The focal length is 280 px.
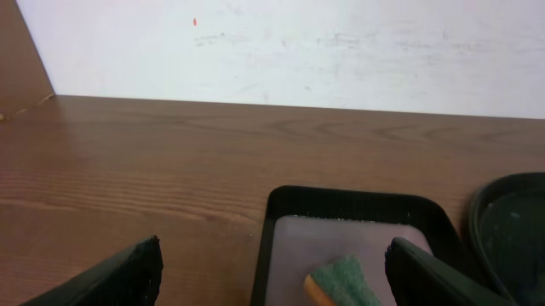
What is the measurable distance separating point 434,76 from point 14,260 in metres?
0.699

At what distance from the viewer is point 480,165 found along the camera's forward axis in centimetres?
43.5

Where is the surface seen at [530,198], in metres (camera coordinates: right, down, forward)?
(0.336, 0.059, 0.360)

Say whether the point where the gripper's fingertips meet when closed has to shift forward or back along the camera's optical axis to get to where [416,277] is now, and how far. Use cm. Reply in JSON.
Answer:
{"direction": "back", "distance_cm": 1.8}

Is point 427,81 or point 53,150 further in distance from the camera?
point 427,81

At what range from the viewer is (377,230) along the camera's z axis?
31.2cm

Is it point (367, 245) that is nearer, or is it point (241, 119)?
point (367, 245)

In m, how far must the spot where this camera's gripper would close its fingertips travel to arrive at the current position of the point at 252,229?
0.226

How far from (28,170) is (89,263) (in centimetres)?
23.1

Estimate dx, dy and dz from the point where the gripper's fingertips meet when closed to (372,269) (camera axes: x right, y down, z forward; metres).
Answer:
(0.097, 0.081, 0.175)

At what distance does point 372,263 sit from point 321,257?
51mm

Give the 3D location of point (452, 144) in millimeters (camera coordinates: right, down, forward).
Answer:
(316, -15, 488)

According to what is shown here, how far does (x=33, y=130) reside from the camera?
19.61 inches

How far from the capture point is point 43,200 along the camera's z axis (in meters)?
0.346

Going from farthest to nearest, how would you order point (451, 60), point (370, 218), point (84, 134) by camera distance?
point (451, 60)
point (84, 134)
point (370, 218)

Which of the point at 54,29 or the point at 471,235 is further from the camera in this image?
the point at 54,29

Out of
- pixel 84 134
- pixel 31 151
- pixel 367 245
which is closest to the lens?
pixel 367 245

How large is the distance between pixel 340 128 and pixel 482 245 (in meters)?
0.296

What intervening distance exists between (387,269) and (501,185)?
0.374 m

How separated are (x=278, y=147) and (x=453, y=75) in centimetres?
39.3

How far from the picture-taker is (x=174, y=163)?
0.421m

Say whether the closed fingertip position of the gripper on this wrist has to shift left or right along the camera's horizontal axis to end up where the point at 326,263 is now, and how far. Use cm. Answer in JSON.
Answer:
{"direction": "right", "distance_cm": 5.3}

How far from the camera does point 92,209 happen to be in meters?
0.334

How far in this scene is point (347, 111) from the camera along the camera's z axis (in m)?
0.597

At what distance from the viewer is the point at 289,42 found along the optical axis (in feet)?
1.767

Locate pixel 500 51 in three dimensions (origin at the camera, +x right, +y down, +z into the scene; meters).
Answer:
(0.434, -0.197, 0.527)

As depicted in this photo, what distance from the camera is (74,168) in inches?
15.91
